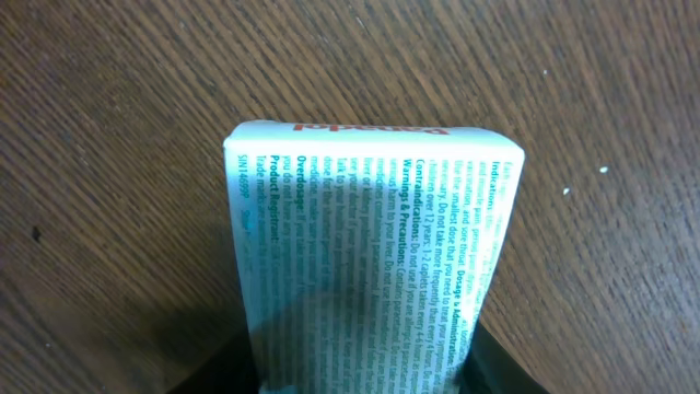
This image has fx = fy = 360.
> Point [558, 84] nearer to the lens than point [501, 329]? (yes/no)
yes
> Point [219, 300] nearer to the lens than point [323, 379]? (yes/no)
no
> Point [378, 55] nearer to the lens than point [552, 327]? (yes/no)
yes
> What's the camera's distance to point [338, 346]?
~67 mm
